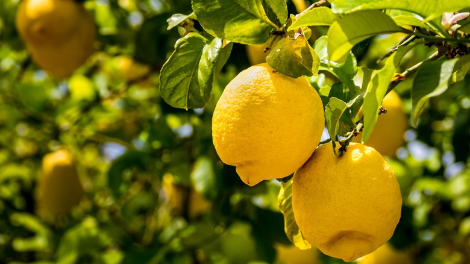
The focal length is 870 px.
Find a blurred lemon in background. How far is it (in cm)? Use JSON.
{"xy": [58, 184], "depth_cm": 132.6}
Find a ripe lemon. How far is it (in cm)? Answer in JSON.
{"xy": [266, 123], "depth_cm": 55.6}
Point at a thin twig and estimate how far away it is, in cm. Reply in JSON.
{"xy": [413, 70], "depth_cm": 61.1}
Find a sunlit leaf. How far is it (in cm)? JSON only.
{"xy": [380, 90], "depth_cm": 53.5}
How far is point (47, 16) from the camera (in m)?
1.102
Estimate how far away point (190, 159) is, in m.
1.159
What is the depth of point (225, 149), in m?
0.569
